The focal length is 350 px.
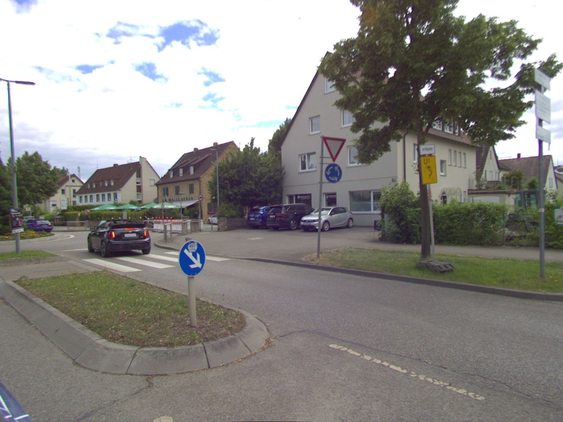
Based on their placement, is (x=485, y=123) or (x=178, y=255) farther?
(x=178, y=255)

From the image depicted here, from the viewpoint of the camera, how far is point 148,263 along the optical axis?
10550mm

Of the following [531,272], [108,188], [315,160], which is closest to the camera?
[531,272]

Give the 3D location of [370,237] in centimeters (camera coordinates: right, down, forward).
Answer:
(389, 114, 1554)

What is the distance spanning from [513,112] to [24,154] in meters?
56.3

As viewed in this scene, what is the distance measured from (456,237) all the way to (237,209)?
1660 centimetres

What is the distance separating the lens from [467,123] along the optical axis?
30.9 ft

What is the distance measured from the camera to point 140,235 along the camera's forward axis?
43.3 feet

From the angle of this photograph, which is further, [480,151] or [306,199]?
[480,151]

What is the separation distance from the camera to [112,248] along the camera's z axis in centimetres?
1249

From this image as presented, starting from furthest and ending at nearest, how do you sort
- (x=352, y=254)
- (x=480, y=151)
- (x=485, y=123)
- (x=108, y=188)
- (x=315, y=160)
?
(x=108, y=188) → (x=480, y=151) → (x=315, y=160) → (x=352, y=254) → (x=485, y=123)

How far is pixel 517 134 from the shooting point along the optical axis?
945 cm

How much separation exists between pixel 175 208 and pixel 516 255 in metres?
42.7

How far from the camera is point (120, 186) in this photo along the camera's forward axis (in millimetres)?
63850

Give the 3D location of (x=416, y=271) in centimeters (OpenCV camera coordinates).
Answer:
(299, 130, 788)

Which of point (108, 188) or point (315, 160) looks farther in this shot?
point (108, 188)

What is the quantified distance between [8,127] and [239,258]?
30.8ft

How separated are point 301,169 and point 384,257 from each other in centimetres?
1899

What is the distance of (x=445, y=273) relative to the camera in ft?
24.9

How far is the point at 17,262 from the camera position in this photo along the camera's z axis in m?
10.9

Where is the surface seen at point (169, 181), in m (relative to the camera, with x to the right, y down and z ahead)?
(-18.04, -4.62, 56.09)

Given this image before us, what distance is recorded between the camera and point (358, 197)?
25.9 m

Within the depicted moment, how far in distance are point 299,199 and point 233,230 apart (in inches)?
274
